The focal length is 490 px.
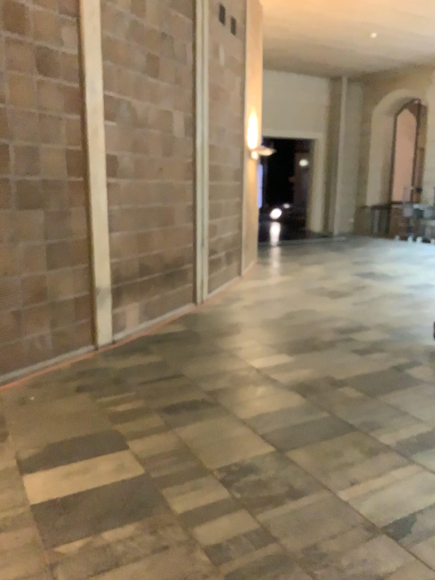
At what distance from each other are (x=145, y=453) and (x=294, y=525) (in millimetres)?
988

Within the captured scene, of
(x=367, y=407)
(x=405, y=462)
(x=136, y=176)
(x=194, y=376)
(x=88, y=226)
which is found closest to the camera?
(x=405, y=462)

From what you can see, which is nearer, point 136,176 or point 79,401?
point 79,401

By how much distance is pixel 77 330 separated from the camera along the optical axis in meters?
4.37

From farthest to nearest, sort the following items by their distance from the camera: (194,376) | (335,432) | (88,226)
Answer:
1. (88,226)
2. (194,376)
3. (335,432)

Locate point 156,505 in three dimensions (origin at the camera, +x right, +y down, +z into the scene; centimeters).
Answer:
(-30, 105, 237)

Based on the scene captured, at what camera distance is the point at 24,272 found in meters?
3.84

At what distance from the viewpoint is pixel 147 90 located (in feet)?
15.8

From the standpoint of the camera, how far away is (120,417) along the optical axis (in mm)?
3266

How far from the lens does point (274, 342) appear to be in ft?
15.9

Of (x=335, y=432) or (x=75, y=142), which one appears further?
(x=75, y=142)

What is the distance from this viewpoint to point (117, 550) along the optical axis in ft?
6.81

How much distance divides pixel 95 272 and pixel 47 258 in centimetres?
56

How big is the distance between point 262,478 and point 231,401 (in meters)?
0.98

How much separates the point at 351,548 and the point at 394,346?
2897 millimetres

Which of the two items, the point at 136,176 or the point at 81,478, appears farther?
the point at 136,176

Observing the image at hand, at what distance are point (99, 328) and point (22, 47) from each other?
2.40 m

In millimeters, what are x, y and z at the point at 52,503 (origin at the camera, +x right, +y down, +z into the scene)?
(-809, 1045, 2383)

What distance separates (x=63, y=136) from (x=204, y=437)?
2.66 m

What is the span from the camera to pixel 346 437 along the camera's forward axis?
119 inches

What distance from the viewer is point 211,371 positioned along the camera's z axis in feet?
13.4

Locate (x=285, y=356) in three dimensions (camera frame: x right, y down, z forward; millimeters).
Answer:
(612, 616, 4473)

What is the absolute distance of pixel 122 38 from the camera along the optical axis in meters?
4.48
